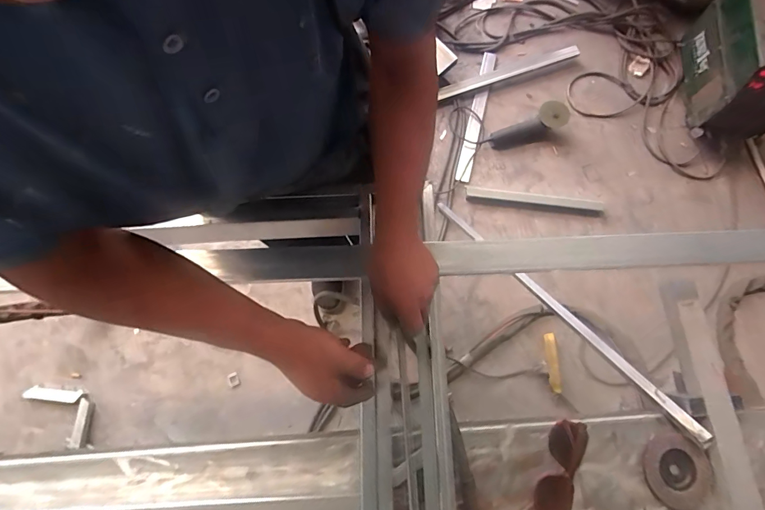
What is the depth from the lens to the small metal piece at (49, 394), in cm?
121.7
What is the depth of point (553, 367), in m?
1.226
